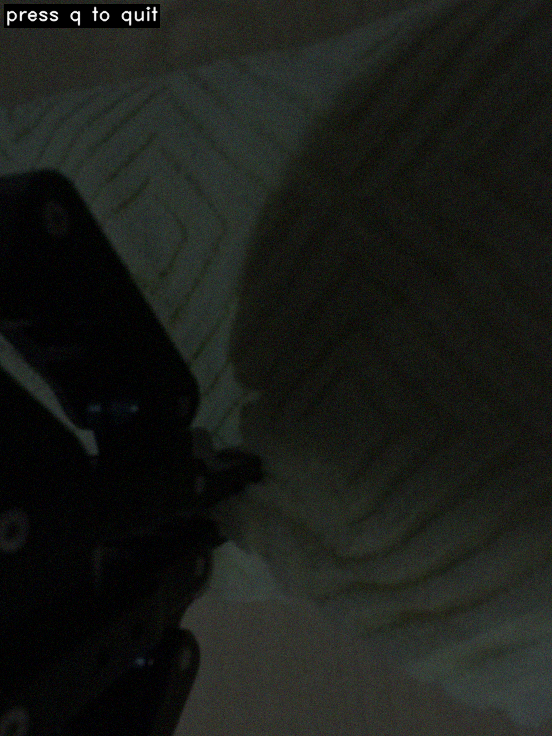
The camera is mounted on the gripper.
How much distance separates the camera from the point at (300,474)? ~15.4 centimetres
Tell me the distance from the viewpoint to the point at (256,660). ~18.9 centimetres
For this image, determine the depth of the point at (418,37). ~15.5 centimetres
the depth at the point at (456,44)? ~15.0 centimetres
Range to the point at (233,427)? ~16.6 centimetres
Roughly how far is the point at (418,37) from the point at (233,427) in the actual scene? ~11.8 centimetres
